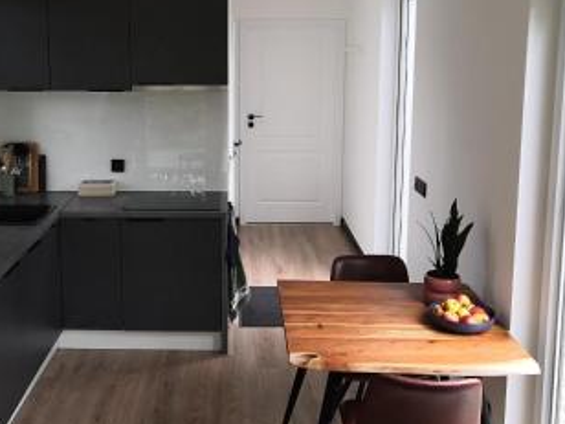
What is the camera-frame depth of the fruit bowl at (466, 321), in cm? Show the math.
Edges: (425, 310), (494, 323)
True size parallel to the image plane: about 28.1 cm
Size in the image = sqrt((494 - 425)^2 + (323 - 310)^2) = 70 px
Focal length: about 690 px
Depth = focal length * true size / size in the image = 690 * 28.1 / 70 = 277.0 cm
